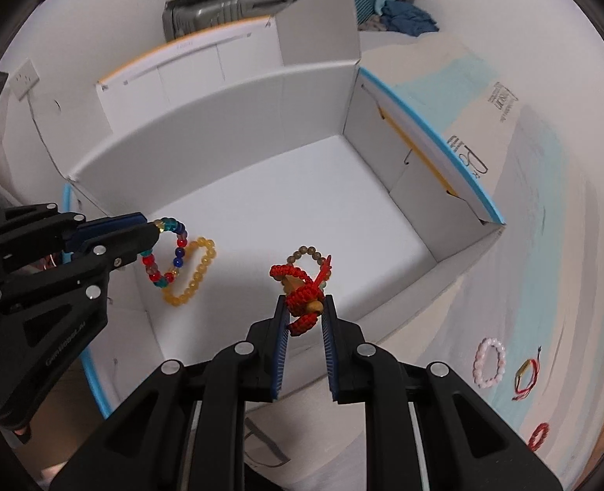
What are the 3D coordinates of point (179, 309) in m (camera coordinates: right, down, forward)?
(-0.131, 0.068, 0.226)

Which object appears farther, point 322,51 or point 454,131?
point 454,131

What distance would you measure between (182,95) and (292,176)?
26.6cm

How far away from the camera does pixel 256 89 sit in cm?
19.5

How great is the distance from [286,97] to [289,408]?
12.61 inches

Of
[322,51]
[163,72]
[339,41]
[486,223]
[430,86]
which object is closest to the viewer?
[486,223]

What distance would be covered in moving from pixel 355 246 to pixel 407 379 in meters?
0.20

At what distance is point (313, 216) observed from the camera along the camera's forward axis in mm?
271

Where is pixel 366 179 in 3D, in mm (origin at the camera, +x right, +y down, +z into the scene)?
(82, -85, 293)

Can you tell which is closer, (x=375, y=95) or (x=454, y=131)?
(x=375, y=95)

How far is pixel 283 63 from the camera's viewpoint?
357 mm

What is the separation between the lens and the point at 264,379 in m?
0.07

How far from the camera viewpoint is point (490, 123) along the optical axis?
0.43 m

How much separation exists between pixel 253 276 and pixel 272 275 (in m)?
0.12

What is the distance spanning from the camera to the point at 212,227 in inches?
10.24

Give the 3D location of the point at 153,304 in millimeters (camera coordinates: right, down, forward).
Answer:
(-166, 65, 225)

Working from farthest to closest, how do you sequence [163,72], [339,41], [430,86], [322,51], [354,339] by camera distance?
[430,86], [163,72], [322,51], [339,41], [354,339]

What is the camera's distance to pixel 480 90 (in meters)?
0.48

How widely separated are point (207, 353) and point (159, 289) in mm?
88

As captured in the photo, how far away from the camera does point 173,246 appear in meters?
0.25

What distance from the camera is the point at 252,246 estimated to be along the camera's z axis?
25.5cm

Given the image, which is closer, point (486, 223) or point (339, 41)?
point (486, 223)

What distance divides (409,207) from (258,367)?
0.832ft
